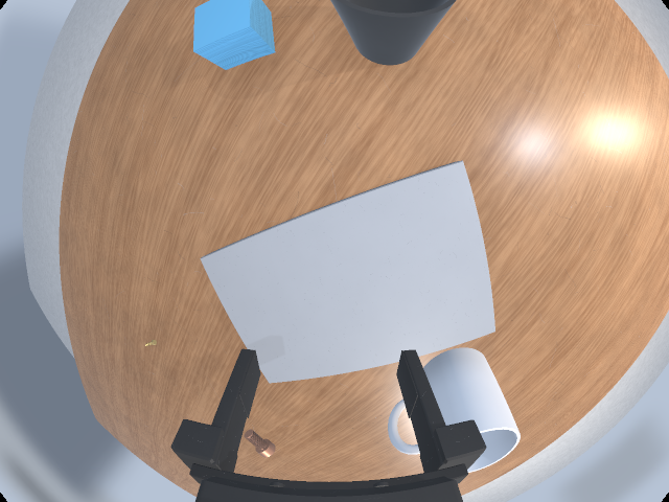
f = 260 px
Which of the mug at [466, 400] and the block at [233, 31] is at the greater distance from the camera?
mug
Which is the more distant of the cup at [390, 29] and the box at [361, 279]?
box
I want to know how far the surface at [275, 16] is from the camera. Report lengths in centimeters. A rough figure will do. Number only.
17
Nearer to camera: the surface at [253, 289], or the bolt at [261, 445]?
surface at [253, 289]
